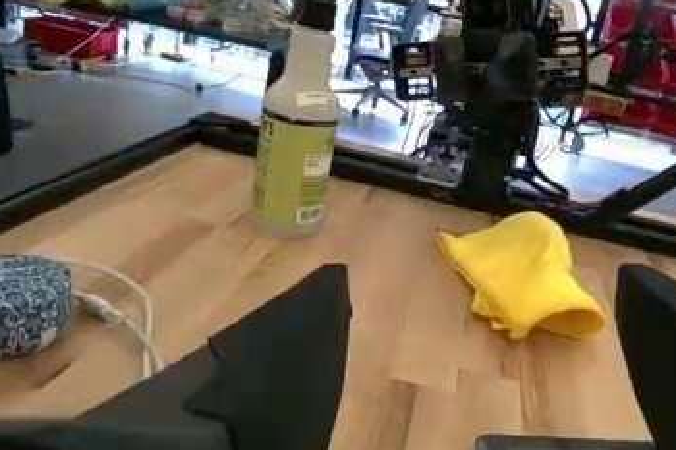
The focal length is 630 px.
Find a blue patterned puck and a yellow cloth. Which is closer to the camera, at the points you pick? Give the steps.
Blue patterned puck: pixel (8, 300), depth: about 34.8 cm
Yellow cloth: pixel (514, 259), depth: about 56.8 cm
Depths: 34.8 < 56.8
Answer: blue patterned puck
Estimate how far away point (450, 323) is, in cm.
50.6
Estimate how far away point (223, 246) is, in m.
0.554
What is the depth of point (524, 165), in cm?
81.0
